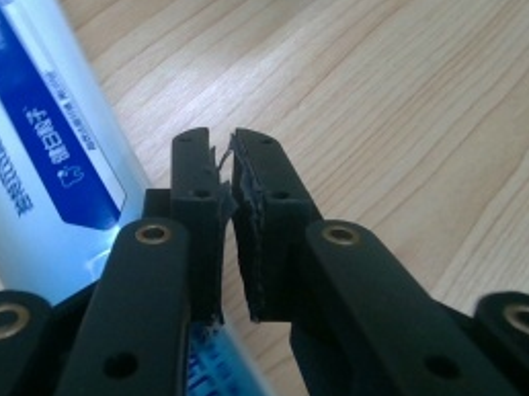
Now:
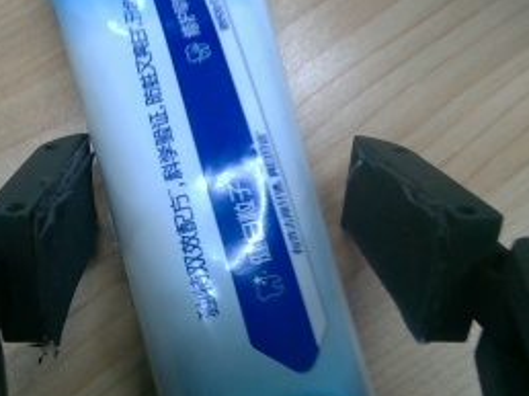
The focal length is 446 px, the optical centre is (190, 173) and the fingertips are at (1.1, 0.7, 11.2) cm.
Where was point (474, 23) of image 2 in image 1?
[245, 8]
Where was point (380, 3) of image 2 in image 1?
out of view
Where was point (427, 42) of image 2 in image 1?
[210, 22]
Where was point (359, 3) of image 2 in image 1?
out of view
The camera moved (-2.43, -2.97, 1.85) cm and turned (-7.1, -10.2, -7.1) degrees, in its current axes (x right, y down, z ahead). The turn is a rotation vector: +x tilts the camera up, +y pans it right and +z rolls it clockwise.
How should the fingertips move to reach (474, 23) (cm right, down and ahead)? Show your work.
Match in image 1: (245, 8)
Lens distortion: small
With the camera's turn undone = (245, 8) rotated by (7.1, 10.2, 7.1) degrees = (360, -53)
Shift in x = 360 - 474 = -114 px
Pixels from centre = 360 - 190 = 170 px
Depth = (focal length × move right - pixels from centre × move ahead) / shift = (446 × (-2.43) - 170 × 1.85) / (-114) = (-1083.78 - 314.5) / (-114) = -1398.28 / (-114) = 12.3 cm
Right of the camera ≈ 8.0 cm
Down from the camera ≈ -4.2 cm
From the fingertips = (right, down, depth) - fingertips = (8.0, -4.2, 12.3) - (1.1, 0.7, 11.2) = (6.9, -4.9, 1.1) cm
Is that point where the fingertips would close? no
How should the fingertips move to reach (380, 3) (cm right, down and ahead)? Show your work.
Match in image 1: out of view, so can't triangulate
Estimated depth ≈ 11.9 cm
Right of the camera = (x - centre x) × depth / focal length = (380 - 190) × 11.9 / 446 = 5.1 cm
Down from the camera = (y - centre y) × depth / focal length = (3 - 173) × 11.9 / 446 = -4.5 cm
From the fingertips = (right, down, depth) - fingertips = (5.1, -4.5, 11.9) - (1.1, 0.7, 11.2) = (4.0, -5.2, 0.7) cm
Is that point where the fingertips would close? no
